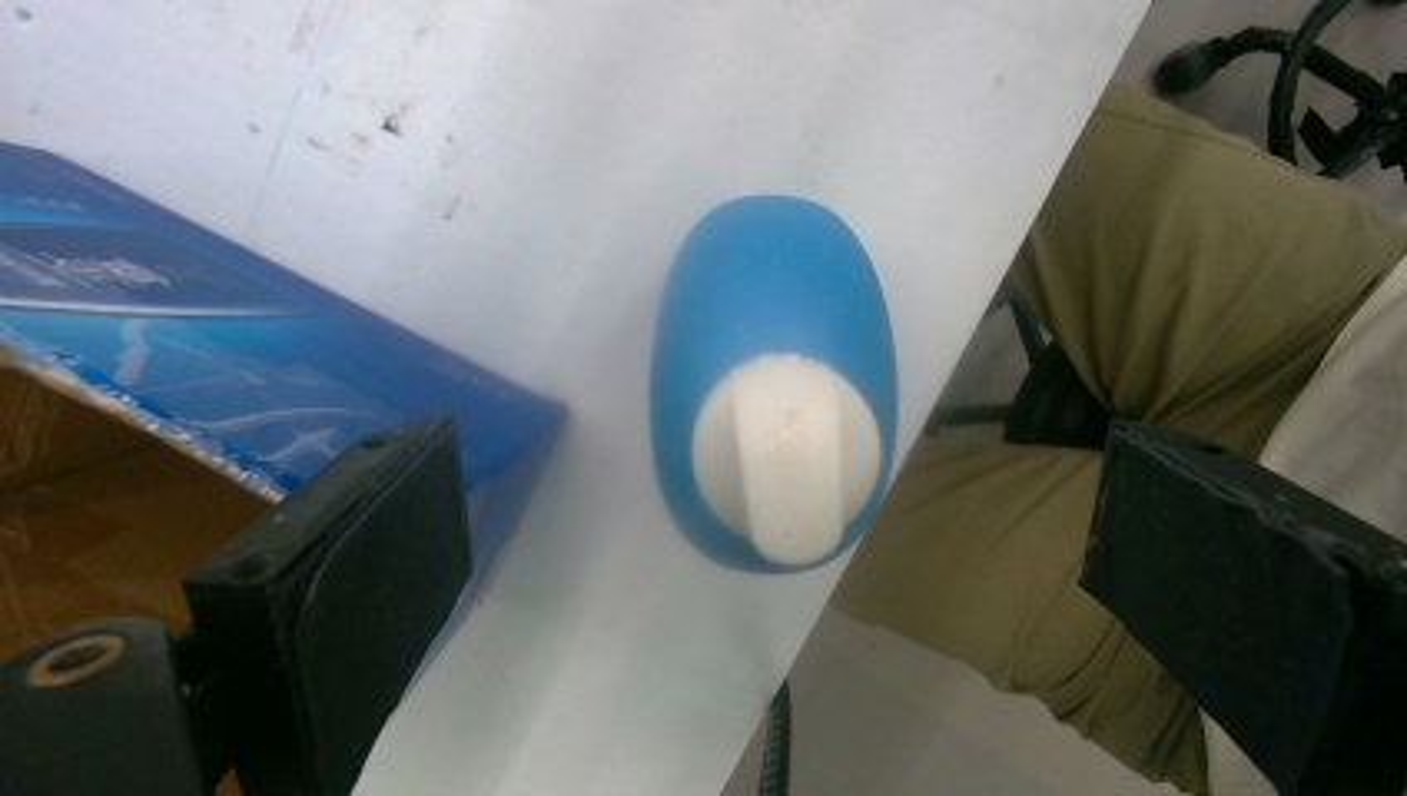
Operator: To reach the carton at [217, 366], which way would the white cap at [784, 456] need to slide across the image, right or left?
Robot: Left.
Operator: Going from the white cap at [784, 456] to the bottle at [771, 333], what are the camera-frame left/right, up/down and forward/back distances? Use centimeters.
Robot: 0.1 centimeters left, then 2.1 centimeters up, then 1.5 centimeters forward.
Operator: Is the white cap at [784, 456] narrow enough to fit in the gripper, which opens to 7 centimeters? Yes or no?
Robot: Yes.
Operator: Would carrying the white cap at [784, 456] to the carton at [217, 366] move it farther from the camera or closer to the camera?
Robot: Farther.
